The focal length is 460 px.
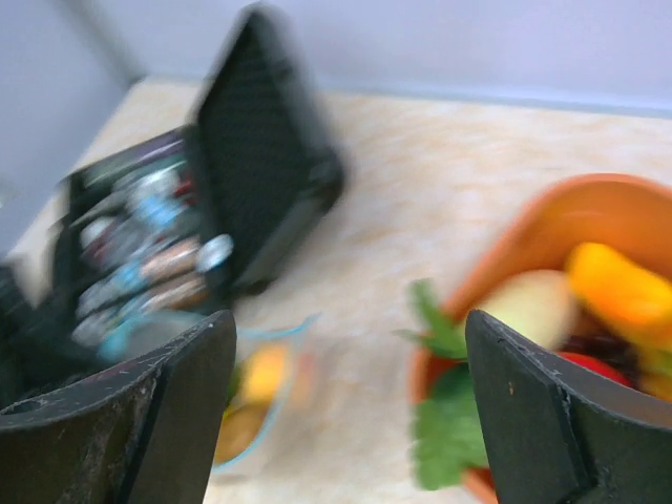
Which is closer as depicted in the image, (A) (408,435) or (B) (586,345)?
(B) (586,345)

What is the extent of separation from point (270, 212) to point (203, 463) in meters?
0.416

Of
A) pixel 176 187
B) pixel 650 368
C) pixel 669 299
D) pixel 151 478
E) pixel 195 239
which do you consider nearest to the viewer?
pixel 151 478

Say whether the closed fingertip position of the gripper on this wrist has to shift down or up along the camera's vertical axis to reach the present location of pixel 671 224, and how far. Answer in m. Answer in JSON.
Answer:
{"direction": "up", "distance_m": 0.044}

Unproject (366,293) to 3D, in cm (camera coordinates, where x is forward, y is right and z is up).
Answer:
(54.8, 3.8, -5.0)

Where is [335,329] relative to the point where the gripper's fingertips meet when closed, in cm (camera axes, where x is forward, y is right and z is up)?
(38.6, -0.5, -6.9)

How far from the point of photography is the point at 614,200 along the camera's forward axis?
0.369 meters

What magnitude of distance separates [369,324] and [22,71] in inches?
27.82

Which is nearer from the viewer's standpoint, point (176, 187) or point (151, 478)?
point (151, 478)

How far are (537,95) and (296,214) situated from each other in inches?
16.64

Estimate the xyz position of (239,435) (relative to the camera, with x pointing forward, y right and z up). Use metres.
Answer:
(0.388, -0.081, -0.155)

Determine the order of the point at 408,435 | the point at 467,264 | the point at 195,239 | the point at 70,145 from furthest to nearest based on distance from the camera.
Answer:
1. the point at 70,145
2. the point at 195,239
3. the point at 467,264
4. the point at 408,435

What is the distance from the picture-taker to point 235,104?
0.632 metres

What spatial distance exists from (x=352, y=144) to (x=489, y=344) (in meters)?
0.587

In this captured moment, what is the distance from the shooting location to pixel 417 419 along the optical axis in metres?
0.298

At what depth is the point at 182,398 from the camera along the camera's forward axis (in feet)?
0.341

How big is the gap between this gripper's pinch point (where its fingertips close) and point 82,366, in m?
0.238

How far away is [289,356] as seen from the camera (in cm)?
44.8

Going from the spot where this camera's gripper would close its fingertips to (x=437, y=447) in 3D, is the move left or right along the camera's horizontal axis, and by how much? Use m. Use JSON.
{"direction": "right", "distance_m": 0.060}

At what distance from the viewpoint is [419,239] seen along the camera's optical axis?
0.567 m

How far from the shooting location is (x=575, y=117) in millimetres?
604

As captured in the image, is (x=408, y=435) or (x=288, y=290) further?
(x=288, y=290)

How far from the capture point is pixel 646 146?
55.5 cm

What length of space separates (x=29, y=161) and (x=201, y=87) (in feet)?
1.036

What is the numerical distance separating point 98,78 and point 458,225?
0.748 m

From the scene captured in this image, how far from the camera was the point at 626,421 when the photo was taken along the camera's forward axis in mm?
62

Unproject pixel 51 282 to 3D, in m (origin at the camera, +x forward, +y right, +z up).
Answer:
(0.619, -0.375, -0.041)
